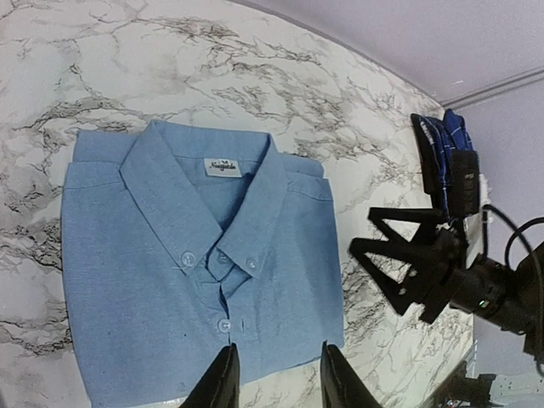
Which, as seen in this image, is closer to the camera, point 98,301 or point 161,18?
point 98,301

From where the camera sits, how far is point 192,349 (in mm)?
201

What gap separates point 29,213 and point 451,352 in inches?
31.28

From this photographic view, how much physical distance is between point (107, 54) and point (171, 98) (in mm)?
84

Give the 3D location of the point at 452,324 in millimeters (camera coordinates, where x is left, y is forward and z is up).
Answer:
(-410, 549, -268)

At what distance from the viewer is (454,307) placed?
22.4cm

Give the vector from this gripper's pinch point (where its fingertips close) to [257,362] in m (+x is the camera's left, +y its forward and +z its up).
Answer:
(0.018, 0.139, -0.084)

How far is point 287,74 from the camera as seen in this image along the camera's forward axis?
1.164 feet

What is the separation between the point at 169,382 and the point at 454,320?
63.8 cm

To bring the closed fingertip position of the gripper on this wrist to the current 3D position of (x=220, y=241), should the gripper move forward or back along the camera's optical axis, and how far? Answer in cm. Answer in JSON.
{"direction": "forward", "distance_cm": 13.5}

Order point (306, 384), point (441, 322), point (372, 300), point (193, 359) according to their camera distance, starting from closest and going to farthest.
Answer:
point (193, 359) < point (306, 384) < point (372, 300) < point (441, 322)

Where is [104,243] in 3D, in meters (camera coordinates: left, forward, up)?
(0.129, 0.186, -0.025)

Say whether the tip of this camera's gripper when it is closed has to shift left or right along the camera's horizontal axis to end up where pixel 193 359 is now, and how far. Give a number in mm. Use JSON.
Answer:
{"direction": "left", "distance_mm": 68}

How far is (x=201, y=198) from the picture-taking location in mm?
222

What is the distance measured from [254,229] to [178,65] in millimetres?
190

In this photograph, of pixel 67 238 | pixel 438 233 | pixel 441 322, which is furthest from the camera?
pixel 441 322

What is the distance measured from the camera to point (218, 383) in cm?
6.7

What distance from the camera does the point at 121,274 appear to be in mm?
187

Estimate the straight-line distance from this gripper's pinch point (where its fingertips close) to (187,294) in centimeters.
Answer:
13.5

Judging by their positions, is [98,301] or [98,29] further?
[98,29]

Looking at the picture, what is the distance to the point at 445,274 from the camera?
0.701 ft

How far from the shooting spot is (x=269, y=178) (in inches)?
10.50

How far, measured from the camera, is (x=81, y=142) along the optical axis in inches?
7.57

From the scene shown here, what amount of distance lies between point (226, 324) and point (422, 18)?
556mm

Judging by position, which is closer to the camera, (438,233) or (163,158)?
(163,158)

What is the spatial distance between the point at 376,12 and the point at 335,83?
15.7cm

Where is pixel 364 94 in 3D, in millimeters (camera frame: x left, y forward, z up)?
(-150, 453, 198)
